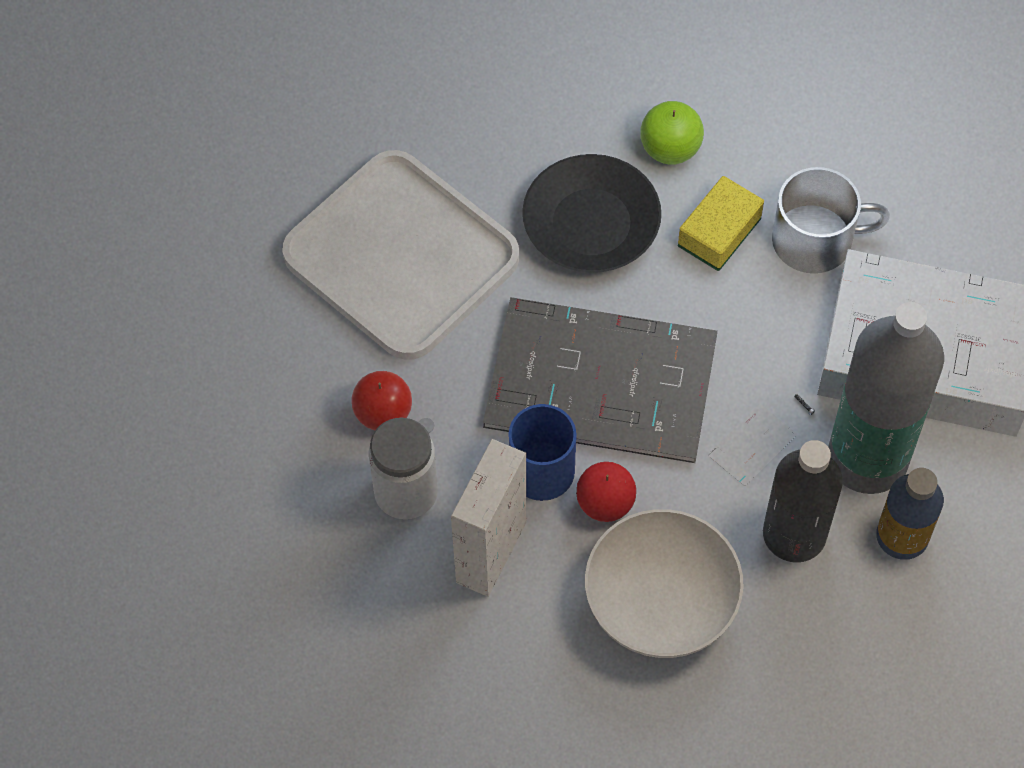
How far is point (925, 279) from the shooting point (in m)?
2.443

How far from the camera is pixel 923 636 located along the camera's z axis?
231.8cm

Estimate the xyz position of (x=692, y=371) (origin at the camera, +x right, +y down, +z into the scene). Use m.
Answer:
(0.197, -0.014, 2.449)

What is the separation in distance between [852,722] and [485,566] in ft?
1.328

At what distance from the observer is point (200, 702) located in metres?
2.291

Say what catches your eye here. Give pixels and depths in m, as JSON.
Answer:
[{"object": "tray", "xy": [401, 254], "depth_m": 2.531}]

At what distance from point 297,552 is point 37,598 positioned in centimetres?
27.5

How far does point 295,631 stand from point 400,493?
18.0 cm

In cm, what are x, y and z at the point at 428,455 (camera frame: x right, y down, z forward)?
(-8.5, 7.3, 228.9)

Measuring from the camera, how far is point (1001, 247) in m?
2.532

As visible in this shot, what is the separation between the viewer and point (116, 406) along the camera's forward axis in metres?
2.449

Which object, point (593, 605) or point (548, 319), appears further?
point (548, 319)

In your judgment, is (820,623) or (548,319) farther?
(548,319)

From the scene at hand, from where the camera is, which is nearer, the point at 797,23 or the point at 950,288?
the point at 950,288

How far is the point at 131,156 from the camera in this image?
2.598 m

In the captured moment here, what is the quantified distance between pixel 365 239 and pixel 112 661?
0.561 meters

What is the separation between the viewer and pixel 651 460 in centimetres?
241.3

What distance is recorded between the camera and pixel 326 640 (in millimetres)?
2321
